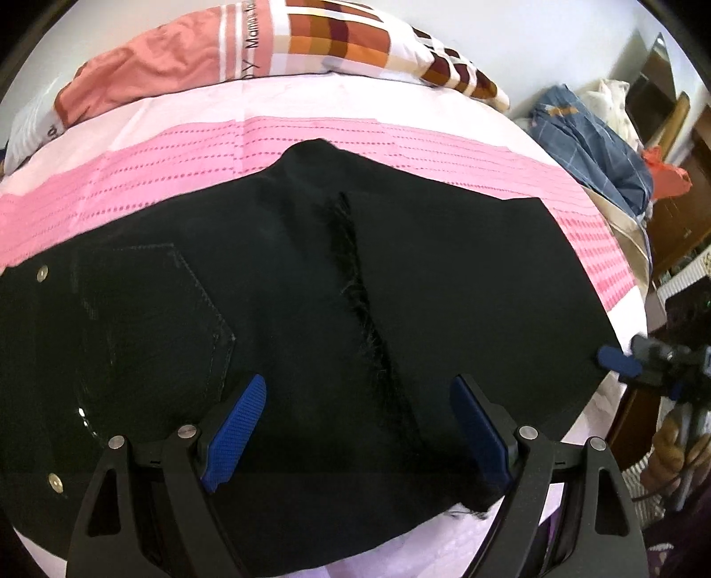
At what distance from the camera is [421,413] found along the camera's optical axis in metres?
0.122

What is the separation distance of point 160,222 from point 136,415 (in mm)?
107

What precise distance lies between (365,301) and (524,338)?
110 mm

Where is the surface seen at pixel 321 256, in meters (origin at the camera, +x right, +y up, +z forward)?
(-0.019, 0.024, 0.149)

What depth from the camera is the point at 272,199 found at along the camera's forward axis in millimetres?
152

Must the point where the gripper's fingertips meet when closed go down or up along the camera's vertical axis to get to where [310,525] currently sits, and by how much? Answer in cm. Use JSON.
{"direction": "down", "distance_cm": 6.3}

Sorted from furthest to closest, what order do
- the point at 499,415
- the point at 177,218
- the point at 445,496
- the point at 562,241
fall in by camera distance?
the point at 562,241, the point at 177,218, the point at 445,496, the point at 499,415

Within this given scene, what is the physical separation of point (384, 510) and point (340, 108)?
361 millimetres

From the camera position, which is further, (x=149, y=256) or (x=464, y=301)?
(x=464, y=301)

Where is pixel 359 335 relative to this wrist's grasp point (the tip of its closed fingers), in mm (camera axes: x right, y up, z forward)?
(2, 18, 6)

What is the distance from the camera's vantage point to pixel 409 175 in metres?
0.203

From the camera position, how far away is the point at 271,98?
247mm

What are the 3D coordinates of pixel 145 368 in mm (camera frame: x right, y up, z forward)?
(-94, -30, 93)

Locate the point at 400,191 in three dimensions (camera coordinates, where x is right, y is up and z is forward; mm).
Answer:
(33, 81, 192)

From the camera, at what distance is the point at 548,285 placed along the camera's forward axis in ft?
0.606

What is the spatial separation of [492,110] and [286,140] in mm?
523

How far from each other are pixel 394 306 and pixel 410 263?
1.35 inches

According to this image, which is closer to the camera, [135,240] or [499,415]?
[499,415]

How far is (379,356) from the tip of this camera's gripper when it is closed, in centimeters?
1.4

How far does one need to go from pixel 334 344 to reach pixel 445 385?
0.061 meters

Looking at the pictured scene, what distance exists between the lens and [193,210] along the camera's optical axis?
13.6cm

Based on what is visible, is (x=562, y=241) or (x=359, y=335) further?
(x=562, y=241)

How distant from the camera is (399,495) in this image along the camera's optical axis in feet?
0.332

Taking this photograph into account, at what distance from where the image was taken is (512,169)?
0.309m

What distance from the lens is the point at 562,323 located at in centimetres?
17.0

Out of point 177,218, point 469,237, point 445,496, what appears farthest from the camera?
point 469,237

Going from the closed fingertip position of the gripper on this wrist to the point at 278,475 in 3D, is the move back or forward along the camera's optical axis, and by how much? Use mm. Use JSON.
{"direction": "back", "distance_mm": 35}
